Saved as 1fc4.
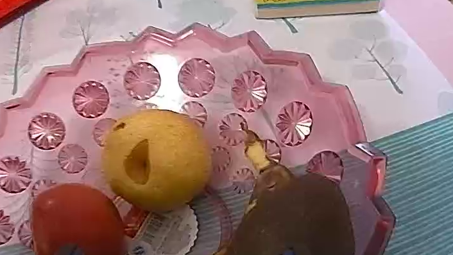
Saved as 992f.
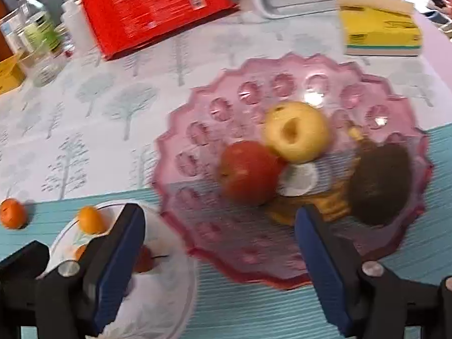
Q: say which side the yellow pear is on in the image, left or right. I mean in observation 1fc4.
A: left
